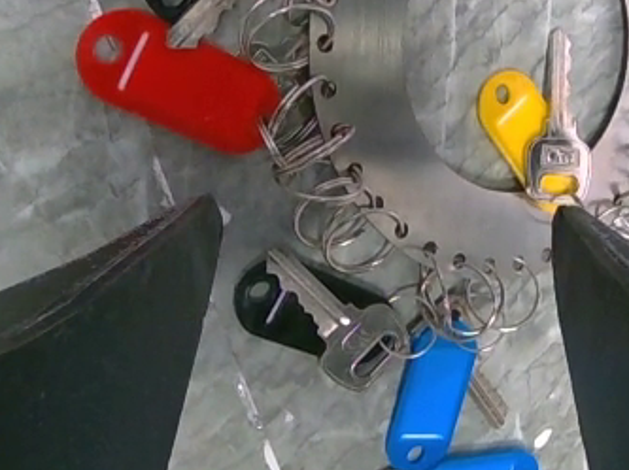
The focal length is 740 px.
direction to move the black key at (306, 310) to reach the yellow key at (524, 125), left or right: right
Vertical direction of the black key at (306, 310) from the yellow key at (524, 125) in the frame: down
